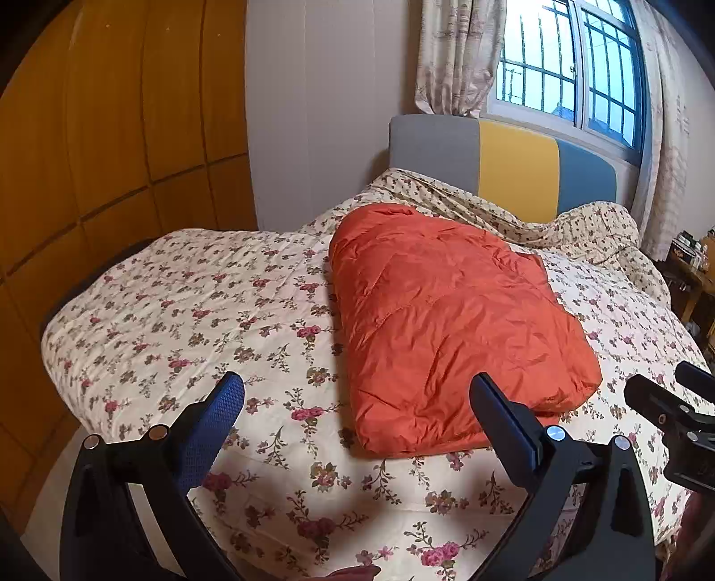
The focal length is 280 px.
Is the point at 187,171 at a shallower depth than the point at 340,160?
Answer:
yes
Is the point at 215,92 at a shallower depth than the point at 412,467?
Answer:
no
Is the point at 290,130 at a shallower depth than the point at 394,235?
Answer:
no
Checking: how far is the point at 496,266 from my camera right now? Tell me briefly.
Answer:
The point at 496,266 is at a depth of 12 inches.
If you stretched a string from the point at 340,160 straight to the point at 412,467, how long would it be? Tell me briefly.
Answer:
Going straight from the point at 340,160 to the point at 412,467 covers 61 inches.
